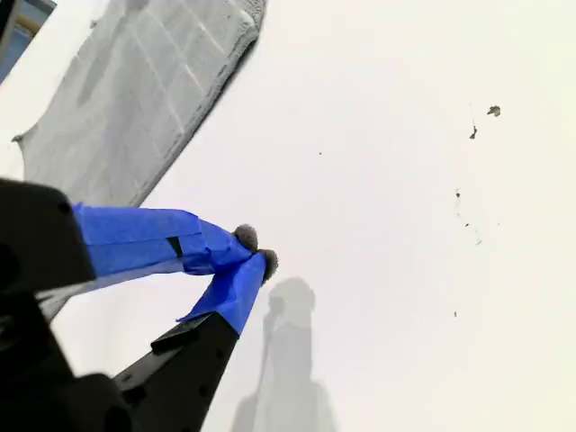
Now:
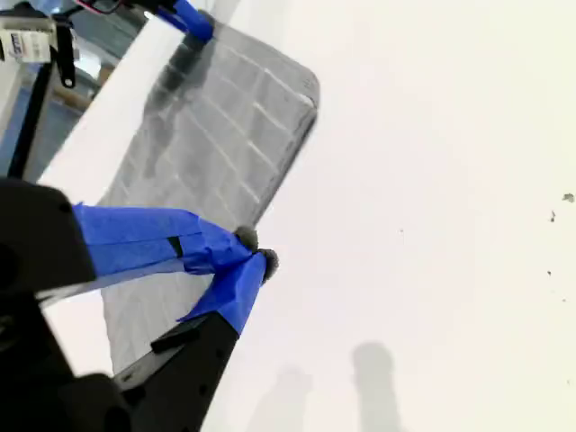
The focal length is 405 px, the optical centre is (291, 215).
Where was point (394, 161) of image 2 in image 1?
[325, 87]
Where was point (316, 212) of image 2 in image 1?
[238, 144]
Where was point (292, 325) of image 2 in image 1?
hidden
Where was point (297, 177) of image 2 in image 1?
[226, 105]
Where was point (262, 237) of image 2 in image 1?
[182, 170]
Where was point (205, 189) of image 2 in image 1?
[134, 116]
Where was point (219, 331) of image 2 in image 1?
on the gripper
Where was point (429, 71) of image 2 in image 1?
out of view
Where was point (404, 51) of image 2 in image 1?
out of view
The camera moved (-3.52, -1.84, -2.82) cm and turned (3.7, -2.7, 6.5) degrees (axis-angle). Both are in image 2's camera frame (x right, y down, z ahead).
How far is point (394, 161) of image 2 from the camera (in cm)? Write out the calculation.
Same point in image 1: (325, 87)
Lens distortion: small
Without the rotation = (325, 87) rotated by (-3.7, 2.7, -6.5) degrees = (330, 111)
Shift in x = 330 - 394 = -64 px
Pixels from centre = 330 - 291 = 39 px
Depth = (focal length * move right - pixels from centre * move ahead) / shift = (405 * (-3.52) - 39 * (-2.82)) / (-64) = (-1425.6 - (-109.98)) / (-64) = -1315.62 / (-64) = 20.6 cm
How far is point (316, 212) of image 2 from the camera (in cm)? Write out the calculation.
Same point in image 1: (238, 144)
Lens distortion: small
Without the rotation = (238, 144) rotated by (-3.7, 2.7, -6.5) degrees = (252, 176)
Shift in x = 252 - 316 = -64 px
Pixels from centre = 252 - 291 = -39 px
Depth = (focal length * move right - pixels from centre * move ahead) / shift = (405 * (-3.52) - (-39) * (-2.82)) / (-64) = (-1425.6 - 109.98) / (-64) = -1535.58 / (-64) = 24.0 cm
